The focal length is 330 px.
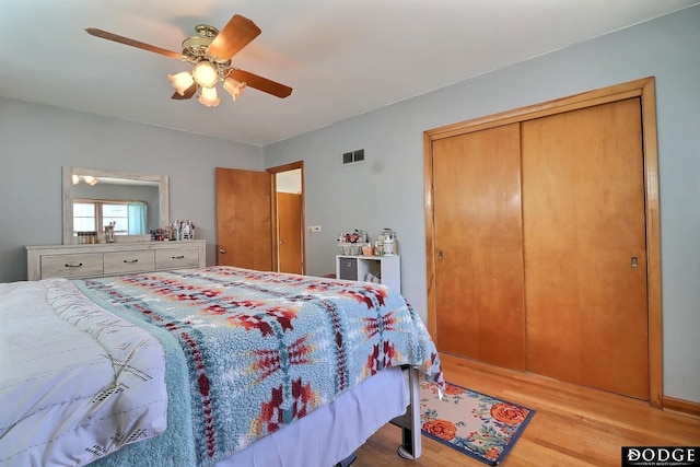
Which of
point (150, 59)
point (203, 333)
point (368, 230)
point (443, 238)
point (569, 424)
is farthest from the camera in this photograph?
point (368, 230)

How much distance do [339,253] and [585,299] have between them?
2347 millimetres

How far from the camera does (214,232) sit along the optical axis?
4.32m

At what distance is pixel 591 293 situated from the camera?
2.34 meters

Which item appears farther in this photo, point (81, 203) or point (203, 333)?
point (81, 203)

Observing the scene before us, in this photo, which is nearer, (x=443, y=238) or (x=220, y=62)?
(x=220, y=62)

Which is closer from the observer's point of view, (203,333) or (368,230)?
(203,333)

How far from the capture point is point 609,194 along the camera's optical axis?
225cm

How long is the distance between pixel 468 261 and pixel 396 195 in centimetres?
96

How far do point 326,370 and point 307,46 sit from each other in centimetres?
211

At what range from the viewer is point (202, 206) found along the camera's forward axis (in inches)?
166

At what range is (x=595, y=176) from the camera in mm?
2303

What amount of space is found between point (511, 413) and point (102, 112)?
176 inches

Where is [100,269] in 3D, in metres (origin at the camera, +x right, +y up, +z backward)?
(-2.40, -0.35, -3.15)

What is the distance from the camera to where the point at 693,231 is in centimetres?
195

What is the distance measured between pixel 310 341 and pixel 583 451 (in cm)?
161

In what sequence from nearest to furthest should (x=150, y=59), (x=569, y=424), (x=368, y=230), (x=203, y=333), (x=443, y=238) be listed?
(x=203, y=333) < (x=569, y=424) < (x=150, y=59) < (x=443, y=238) < (x=368, y=230)

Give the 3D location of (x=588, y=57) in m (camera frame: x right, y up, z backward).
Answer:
(1.66, 1.22, -2.27)

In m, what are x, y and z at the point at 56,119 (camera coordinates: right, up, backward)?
(-2.88, 1.12, -3.21)

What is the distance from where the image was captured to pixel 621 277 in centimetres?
222

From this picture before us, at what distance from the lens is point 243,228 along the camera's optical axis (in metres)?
4.54

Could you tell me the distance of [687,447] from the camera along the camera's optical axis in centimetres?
170

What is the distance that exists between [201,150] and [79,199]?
1.42 metres
